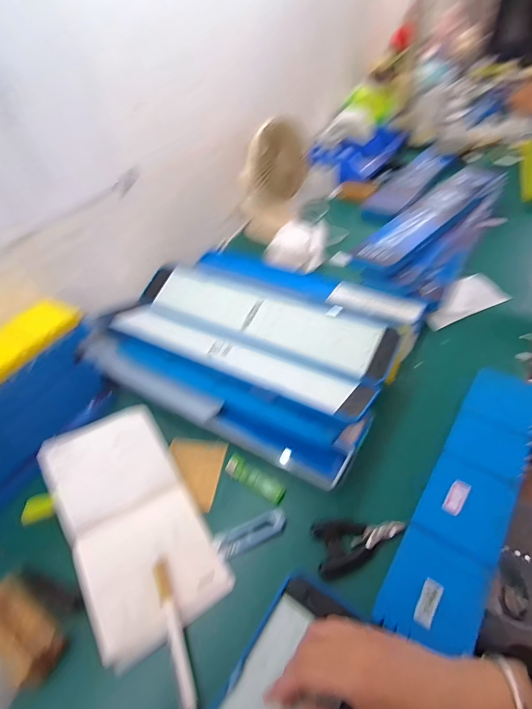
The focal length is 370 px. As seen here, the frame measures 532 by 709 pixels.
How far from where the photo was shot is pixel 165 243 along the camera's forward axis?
66.9 cm

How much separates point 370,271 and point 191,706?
0.602 metres

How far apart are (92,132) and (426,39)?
161.1cm

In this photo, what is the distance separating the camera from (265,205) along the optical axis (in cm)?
76.6

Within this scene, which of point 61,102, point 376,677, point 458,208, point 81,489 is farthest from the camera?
point 458,208

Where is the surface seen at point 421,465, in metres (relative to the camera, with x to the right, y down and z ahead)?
(0.183, 0.130, 0.435)

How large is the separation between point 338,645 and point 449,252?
62.7 cm

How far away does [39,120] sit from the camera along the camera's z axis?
18.10 inches

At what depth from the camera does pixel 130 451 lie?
45.8cm

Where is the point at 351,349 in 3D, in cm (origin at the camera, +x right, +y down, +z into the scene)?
(12.3, -0.7, 53.0)

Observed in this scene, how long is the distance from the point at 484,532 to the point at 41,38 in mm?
738

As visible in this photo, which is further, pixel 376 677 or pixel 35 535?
pixel 35 535

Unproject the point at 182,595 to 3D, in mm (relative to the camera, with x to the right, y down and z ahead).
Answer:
(-82, 238, 364)

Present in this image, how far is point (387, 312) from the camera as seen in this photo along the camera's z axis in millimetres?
605

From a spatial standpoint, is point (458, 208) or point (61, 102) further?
point (458, 208)

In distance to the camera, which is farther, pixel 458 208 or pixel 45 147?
pixel 458 208

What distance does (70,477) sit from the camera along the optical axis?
1.374 feet

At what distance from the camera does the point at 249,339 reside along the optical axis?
1.799 ft

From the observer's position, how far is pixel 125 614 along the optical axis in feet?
1.135

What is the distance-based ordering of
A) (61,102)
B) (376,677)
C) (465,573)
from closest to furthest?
(376,677), (465,573), (61,102)

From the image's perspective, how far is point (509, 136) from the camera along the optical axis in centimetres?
118.5

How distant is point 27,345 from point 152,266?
0.270 meters

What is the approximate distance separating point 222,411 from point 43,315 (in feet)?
0.834
